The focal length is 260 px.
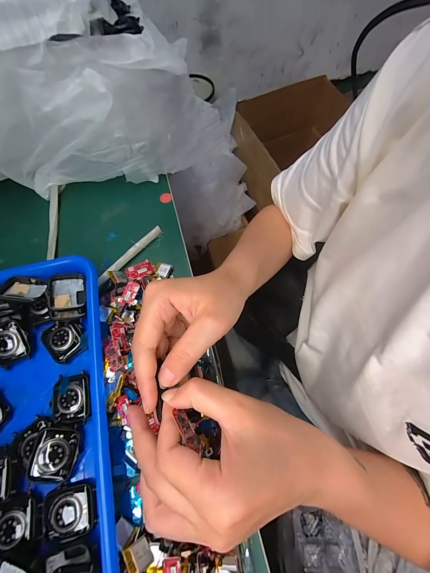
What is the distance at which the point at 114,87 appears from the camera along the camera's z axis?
30.4cm

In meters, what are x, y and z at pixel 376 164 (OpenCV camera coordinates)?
(0.124, -0.094, 0.201)

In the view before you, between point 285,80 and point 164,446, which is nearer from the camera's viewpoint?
point 164,446

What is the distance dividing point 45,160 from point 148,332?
1.025 feet

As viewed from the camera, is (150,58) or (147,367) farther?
(150,58)

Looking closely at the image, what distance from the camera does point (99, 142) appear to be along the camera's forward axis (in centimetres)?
32.3

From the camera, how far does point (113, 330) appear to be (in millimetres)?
263

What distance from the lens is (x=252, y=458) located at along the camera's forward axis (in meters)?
0.14

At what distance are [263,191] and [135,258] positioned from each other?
0.60 meters

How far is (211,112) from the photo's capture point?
1.277 ft

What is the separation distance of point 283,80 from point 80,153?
4.139ft

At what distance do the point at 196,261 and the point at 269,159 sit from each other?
0.35m

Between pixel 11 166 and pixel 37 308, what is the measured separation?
0.21 metres

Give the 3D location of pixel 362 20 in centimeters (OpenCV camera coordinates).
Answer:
(62.0, -111.7, 109.7)

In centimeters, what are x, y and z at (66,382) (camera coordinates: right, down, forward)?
(-14.5, 9.3, 25.3)

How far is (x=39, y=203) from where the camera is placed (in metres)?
0.35

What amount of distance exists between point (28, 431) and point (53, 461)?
0.04 metres

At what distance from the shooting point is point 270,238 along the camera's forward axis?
326mm

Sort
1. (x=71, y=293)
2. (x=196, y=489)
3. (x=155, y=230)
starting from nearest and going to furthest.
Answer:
(x=196, y=489) < (x=71, y=293) < (x=155, y=230)

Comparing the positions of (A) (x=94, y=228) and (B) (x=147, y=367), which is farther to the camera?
(A) (x=94, y=228)

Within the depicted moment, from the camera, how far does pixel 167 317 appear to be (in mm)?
189

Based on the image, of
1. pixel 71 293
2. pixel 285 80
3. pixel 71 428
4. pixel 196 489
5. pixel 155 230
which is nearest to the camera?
pixel 196 489

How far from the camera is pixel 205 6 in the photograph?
0.80 m
